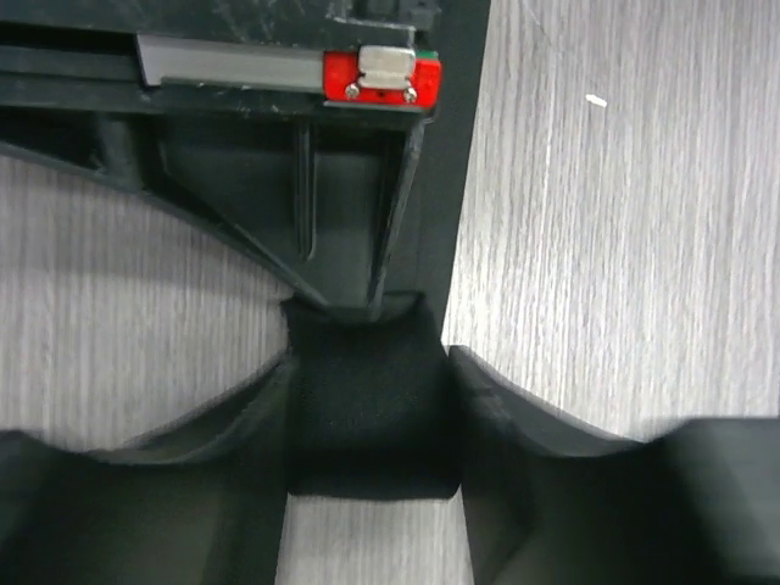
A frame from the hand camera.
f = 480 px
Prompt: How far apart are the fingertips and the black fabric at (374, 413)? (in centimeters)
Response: 1.8 centimeters

